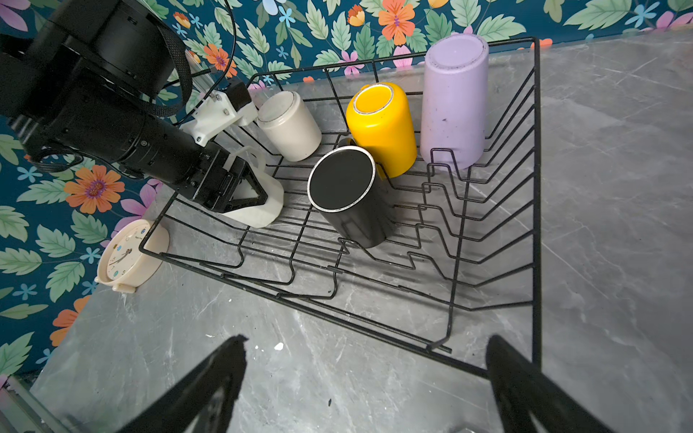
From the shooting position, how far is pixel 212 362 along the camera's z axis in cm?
7.5

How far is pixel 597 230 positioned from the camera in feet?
0.887

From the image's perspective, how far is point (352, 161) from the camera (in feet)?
0.863

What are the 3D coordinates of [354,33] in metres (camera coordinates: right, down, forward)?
(-0.017, -0.345, 0.510)

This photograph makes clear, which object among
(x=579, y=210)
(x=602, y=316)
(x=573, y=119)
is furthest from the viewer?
(x=573, y=119)

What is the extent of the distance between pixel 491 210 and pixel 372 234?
0.477ft

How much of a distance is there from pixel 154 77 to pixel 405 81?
404 mm

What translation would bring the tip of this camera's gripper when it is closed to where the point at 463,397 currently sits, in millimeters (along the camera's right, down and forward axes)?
(101, 126, 147)

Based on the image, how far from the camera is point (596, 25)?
0.396 metres

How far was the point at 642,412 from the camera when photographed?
20.1 centimetres

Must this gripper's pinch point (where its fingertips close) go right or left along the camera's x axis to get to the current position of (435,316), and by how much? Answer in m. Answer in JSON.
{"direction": "right", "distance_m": 0.085}

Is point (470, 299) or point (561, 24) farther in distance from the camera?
point (561, 24)

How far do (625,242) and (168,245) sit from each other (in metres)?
0.710

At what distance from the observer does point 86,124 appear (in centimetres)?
19.3

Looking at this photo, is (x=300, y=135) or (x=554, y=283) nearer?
(x=554, y=283)

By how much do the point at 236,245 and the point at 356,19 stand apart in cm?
46.6

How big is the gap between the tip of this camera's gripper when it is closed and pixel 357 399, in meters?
0.229

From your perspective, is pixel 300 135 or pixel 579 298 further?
pixel 300 135

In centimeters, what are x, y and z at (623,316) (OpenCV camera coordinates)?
(24.9, 9.8, 23.2)

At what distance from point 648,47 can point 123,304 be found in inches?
37.56

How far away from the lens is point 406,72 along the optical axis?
498mm

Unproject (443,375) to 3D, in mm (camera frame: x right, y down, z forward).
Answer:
(84, 164, 255)

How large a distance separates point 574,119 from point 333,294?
0.402m

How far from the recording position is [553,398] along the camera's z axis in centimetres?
6.5

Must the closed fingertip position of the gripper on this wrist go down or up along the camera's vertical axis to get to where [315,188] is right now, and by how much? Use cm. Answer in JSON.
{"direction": "up", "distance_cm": 7.1}

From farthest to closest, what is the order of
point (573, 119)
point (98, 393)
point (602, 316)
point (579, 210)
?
point (98, 393) > point (573, 119) > point (579, 210) > point (602, 316)

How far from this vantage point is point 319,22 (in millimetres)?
513
